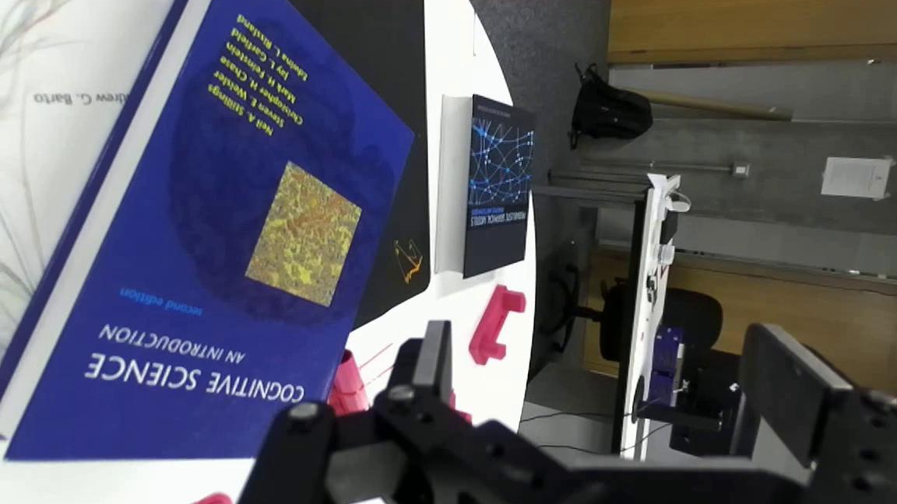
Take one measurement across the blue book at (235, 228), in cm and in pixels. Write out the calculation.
Real span ≈ 25.2 cm
Edges: (126, 458), (325, 41)
Span in the image = sqrt((325 - 126)^2 + (458 - 41)^2) = 462 px
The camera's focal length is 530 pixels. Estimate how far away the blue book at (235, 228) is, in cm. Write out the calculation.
Depth = focal length * real span / span in the image = 530 * 25.2 / 462 = 28.9 cm
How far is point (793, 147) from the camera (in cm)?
304.0
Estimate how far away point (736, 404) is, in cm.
242.0
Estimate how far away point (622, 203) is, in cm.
239.6
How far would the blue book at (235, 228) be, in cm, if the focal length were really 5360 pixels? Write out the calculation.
Depth = focal length * real span / span in the image = 5360 * 25.2 / 462 = 292.4 cm
